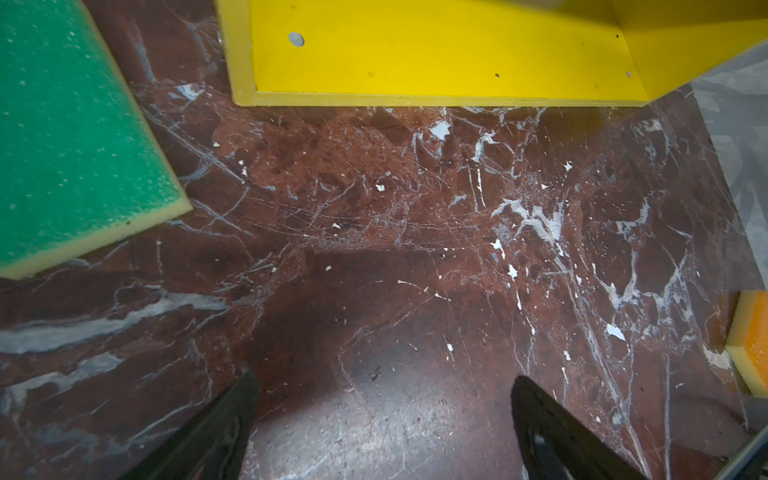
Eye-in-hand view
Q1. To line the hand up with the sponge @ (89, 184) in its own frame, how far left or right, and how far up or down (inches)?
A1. 4.8 inches left and 2.2 inches up

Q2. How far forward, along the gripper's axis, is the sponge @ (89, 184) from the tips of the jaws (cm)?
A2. approximately 5.2 centimeters

